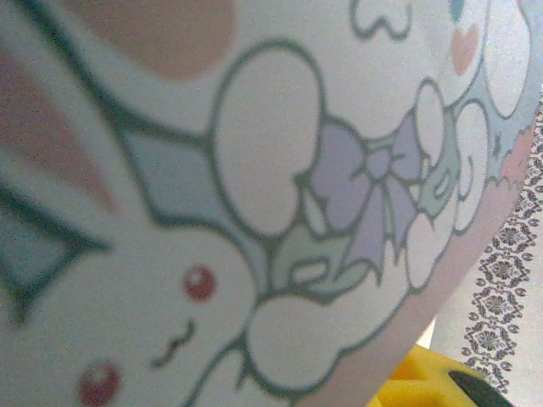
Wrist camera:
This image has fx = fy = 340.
Depth reading at the surface at (538,281)? Reply in plain English.
528 mm or so.
What depth does the camera see the surface at (495,303) at? Reply in plain English.
551 mm or so.
distance from camera to the surface at (468,331)? Reply in plain English.
About 560 mm.
What distance separates the surface at (476,276) from the camera? Reply in plain English.
I'd say 576 mm.
Need depth of the surface at (434,331) from the camera. Reply in plain English.
Roughly 587 mm from the viewpoint.
How long would a straight line from the surface at (468,331) to the surface at (434,331) be? Reply in plain English.
Around 53 mm.
i need the depth for the surface at (510,387)
Reply in plain English.
Looks like 512 mm.
Give the depth of the surface at (515,259) relative to the camera. Reply in plain English.
552 mm from the camera.
